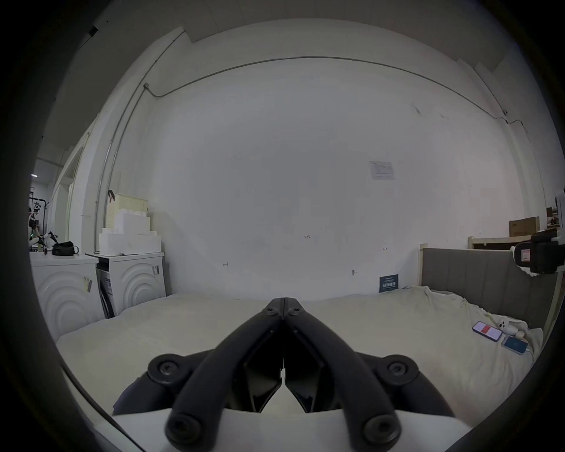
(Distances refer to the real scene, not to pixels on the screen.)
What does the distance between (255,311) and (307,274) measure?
1.525ft

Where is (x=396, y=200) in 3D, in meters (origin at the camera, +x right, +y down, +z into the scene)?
(0.928, -0.215, 1.146)

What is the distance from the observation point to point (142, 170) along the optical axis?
1476 millimetres

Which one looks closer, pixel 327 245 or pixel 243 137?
pixel 327 245

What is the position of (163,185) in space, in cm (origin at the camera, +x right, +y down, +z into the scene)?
(-122.9, -42.1, 140.3)

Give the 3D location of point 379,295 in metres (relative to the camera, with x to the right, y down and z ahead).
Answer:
(0.679, 0.490, 0.988)

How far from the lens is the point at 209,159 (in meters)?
1.355

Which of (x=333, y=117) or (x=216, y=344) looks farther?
(x=333, y=117)

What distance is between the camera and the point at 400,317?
0.623m

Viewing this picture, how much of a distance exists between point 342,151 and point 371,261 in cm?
90.4

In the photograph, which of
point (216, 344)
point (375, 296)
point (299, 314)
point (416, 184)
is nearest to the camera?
point (299, 314)

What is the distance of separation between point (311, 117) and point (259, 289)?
1525 millimetres

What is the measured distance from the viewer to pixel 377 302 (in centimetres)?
87.8

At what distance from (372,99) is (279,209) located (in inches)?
60.28

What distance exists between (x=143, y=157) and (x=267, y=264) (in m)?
2.033

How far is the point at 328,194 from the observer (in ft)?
3.984

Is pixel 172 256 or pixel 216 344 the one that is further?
pixel 172 256

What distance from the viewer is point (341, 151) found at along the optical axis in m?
1.226

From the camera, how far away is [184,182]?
136.9 centimetres

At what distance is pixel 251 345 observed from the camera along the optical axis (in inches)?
2.39

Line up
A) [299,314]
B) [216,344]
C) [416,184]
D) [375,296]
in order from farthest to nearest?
[416,184] > [375,296] > [216,344] > [299,314]

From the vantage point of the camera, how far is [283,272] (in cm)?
120.3

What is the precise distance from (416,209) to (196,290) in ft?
6.657
